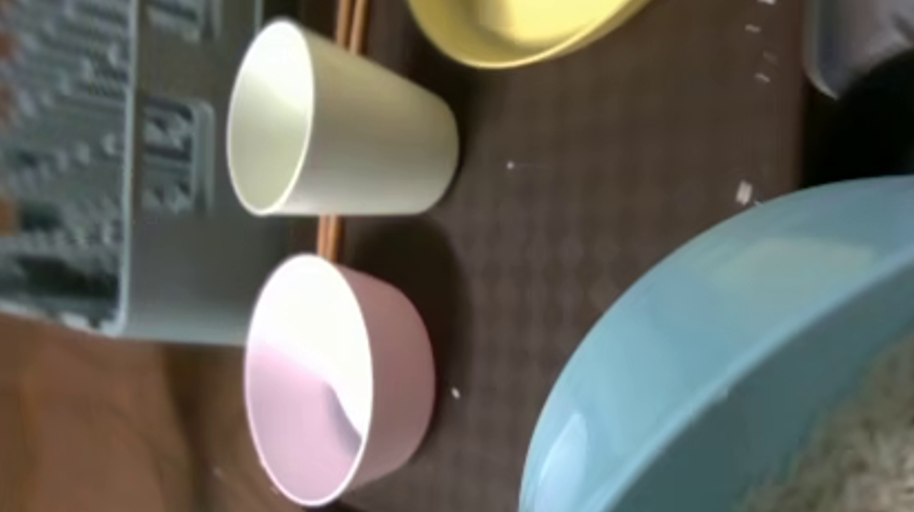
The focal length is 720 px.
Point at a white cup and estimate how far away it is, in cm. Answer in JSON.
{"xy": [344, 145], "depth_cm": 28.2}
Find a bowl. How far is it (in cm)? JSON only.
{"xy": [340, 366], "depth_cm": 39.8}
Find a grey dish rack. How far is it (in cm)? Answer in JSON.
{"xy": [78, 173], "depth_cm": 72.2}
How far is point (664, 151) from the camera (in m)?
0.255
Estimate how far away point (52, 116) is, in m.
0.740
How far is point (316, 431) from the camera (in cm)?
38.7
